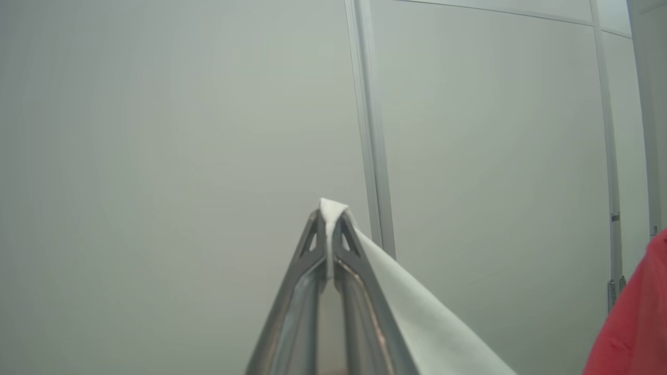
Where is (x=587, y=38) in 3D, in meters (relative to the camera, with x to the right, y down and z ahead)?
(0.959, -0.612, 0.904)

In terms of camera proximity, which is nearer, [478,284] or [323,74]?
[323,74]

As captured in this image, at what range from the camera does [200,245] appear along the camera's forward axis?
58.1 centimetres

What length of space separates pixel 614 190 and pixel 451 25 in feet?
3.042

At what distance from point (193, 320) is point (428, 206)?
67.3 cm

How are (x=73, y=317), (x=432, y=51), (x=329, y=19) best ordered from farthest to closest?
(x=432, y=51), (x=329, y=19), (x=73, y=317)

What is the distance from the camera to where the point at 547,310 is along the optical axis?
883 millimetres

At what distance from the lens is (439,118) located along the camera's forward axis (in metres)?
0.750

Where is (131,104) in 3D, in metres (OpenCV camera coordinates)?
(-0.433, -0.205, 0.534)

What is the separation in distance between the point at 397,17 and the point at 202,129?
1.984ft

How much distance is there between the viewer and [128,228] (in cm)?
53.8

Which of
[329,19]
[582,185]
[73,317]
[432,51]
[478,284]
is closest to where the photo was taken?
[73,317]

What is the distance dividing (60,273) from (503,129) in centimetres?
121.6

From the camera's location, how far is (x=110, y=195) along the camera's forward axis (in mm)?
527

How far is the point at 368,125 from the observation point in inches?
27.19

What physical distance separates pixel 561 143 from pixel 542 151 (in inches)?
3.96

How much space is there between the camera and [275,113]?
622 mm

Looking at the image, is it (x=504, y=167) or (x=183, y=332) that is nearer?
(x=183, y=332)

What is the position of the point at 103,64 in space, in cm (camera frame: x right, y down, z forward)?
(-48.5, -28.5, 51.6)

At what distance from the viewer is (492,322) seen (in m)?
0.819

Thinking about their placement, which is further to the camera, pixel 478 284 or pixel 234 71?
pixel 478 284

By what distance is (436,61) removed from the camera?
739 millimetres

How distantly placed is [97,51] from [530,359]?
4.988 feet
